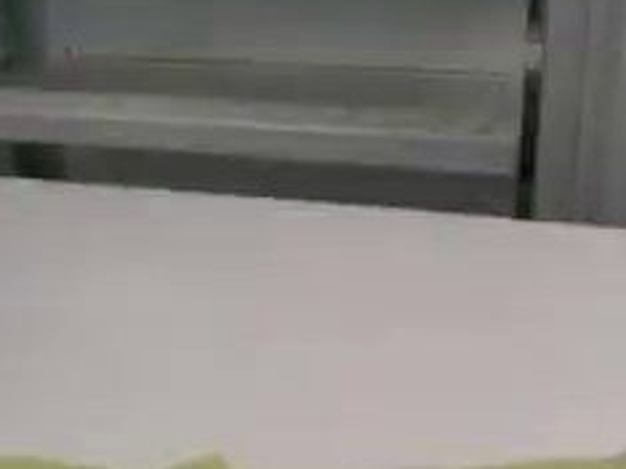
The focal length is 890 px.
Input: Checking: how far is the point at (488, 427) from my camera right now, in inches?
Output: about 12.3 inches
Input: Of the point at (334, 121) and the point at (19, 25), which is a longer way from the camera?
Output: the point at (19, 25)
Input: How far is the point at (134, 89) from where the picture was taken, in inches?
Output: about 51.6 inches
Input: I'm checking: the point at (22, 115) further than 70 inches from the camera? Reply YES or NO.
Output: NO
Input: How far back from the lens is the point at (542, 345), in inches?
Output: about 14.7 inches
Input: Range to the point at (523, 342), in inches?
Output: about 14.8 inches
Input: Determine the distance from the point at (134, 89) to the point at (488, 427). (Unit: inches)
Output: about 42.5 inches
